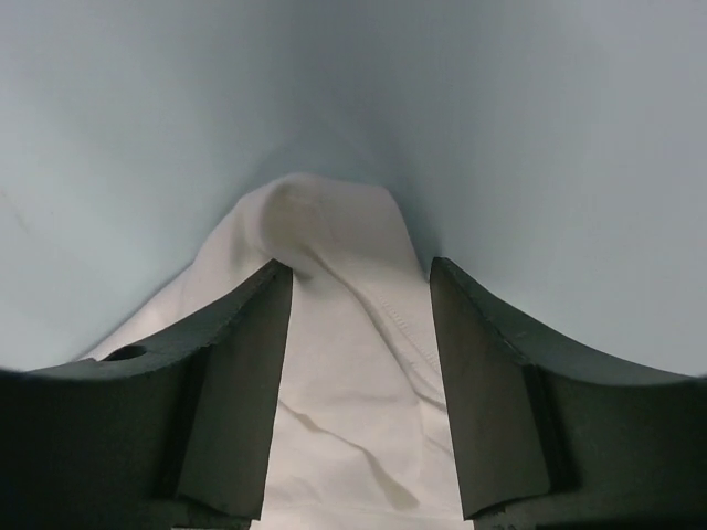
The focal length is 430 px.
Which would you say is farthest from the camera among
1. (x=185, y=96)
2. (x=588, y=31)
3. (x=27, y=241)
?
(x=27, y=241)

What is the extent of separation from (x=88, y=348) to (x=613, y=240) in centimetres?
22.5

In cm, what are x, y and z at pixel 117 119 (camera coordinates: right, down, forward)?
(-7.8, -4.8, 13.8)

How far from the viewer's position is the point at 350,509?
231mm

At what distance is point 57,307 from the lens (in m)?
0.19

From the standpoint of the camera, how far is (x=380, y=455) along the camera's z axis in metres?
0.20

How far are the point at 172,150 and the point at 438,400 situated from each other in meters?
0.14

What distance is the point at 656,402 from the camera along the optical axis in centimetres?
4.2

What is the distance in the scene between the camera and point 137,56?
12.5 centimetres

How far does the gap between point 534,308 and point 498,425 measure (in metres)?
0.08

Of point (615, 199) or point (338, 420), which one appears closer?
point (615, 199)

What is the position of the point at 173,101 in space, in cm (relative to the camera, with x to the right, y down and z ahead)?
(-5.6, -5.1, 13.0)

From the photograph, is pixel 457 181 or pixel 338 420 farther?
pixel 338 420

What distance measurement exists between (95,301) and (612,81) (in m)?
0.20

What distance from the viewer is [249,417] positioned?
10.4cm

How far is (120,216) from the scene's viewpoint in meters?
0.16

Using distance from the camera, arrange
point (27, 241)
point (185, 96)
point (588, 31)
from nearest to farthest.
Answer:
point (588, 31) < point (185, 96) < point (27, 241)

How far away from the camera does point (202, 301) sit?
0.17 metres

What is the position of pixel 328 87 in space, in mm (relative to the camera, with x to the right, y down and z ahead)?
(-8, -51, 122)

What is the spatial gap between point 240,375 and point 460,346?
55 millimetres

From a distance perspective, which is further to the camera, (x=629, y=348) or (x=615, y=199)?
(x=629, y=348)

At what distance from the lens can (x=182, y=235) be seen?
156mm

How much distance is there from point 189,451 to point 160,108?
10.6 centimetres
